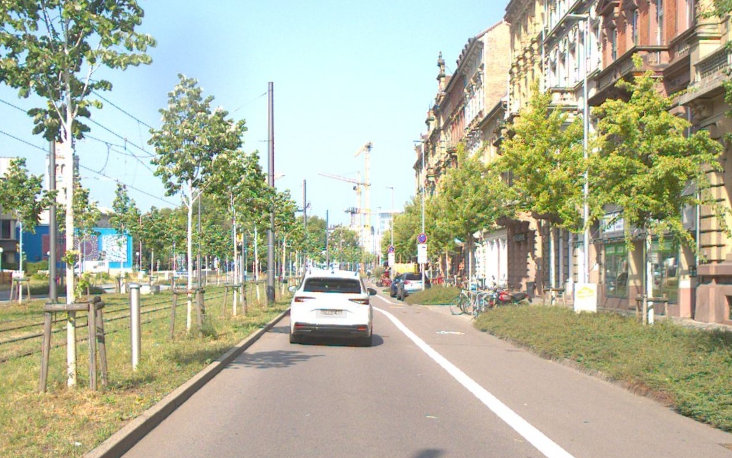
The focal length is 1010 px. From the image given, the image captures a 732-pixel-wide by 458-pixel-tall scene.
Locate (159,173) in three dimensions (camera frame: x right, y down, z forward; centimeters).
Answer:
(-448, -116, 2186)

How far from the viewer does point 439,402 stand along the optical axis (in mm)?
12267

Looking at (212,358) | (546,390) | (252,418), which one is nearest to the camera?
(252,418)

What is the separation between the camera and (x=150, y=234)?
7140cm

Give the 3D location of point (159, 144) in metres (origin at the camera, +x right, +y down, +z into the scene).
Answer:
(-4.47, -1.74, 21.91)

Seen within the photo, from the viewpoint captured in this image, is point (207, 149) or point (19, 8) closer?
point (19, 8)

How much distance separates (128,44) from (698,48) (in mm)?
22020

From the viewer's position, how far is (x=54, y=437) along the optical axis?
8293 mm

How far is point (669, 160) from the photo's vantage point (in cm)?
2031

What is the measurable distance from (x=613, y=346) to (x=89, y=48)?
10587 millimetres

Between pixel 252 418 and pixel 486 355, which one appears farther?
pixel 486 355

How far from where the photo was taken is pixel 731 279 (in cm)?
2845

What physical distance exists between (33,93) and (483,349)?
12.1 metres

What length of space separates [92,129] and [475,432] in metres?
5.87

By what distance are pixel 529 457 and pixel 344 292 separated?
41.5 ft

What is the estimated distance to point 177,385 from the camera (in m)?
12.3

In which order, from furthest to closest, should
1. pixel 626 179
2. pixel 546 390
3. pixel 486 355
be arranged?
1. pixel 626 179
2. pixel 486 355
3. pixel 546 390

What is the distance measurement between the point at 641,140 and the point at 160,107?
33.7 feet

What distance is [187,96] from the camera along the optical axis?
21608mm

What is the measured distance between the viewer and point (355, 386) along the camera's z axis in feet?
45.1

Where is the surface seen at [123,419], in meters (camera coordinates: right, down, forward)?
(-2.32, 1.73, 9.56)

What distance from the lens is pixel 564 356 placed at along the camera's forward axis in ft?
63.4

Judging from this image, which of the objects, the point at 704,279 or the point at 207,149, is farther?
the point at 704,279
